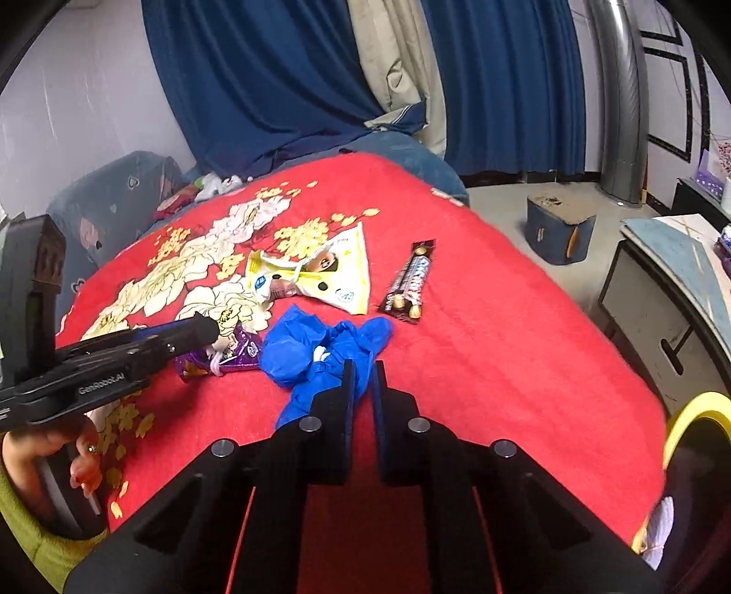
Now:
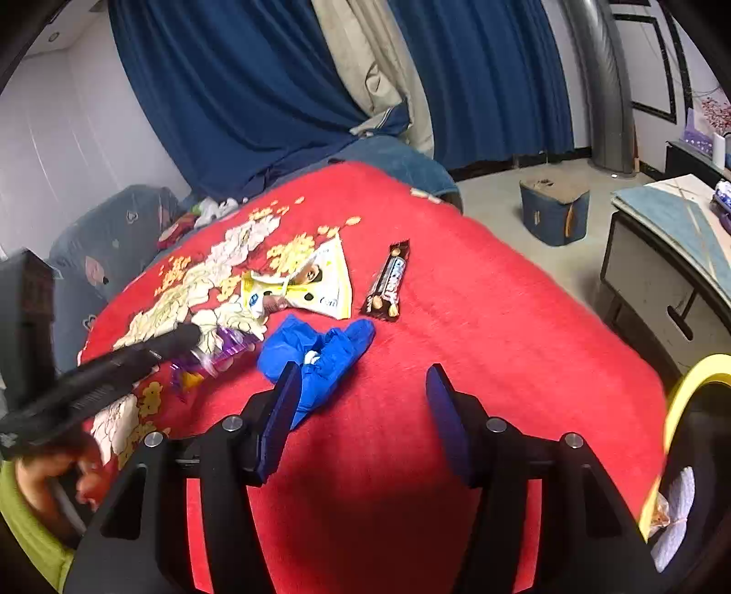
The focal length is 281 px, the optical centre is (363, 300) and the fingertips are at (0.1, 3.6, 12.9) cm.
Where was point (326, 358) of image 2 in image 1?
[339, 356]
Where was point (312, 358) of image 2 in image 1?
[322, 355]
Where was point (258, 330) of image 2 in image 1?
[261, 315]
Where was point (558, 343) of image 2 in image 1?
[581, 366]
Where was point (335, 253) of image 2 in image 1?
[355, 243]
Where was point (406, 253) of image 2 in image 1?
[432, 253]
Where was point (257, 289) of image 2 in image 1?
[265, 271]
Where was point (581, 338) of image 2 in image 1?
[602, 362]
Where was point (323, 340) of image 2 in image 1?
[330, 334]
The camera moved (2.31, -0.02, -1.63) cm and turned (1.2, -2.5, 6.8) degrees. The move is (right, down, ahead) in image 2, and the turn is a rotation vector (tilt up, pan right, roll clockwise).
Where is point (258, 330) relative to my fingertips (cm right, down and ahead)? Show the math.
Same point in image 1: (261, 315)
Lens distortion: too large to triangulate
Estimated depth ≈ 24.4 cm
Right of the camera ≈ -9.6 cm
Down from the camera ≈ 2.7 cm
Offset = (right, down, depth) − fingertips = (-9.6, 2.7, 24.4) − (0.1, 3.6, 12.9) = (-9.7, -0.9, 11.5) cm
If I closed now, would that point be between the fingertips? no
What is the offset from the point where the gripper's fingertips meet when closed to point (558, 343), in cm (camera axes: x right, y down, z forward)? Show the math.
Same point in image 1: (581, 366)
Lens distortion: too large to triangulate
Estimated depth ≈ 13.7 cm
Right of the camera ≈ 11.7 cm
Down from the camera ≈ 2.6 cm
Offset = (right, down, depth) − fingertips = (11.7, 2.6, 13.7) − (0.1, 3.6, 12.9) = (11.6, -1.0, 0.8) cm
If I closed now, would that point be between the fingertips? no
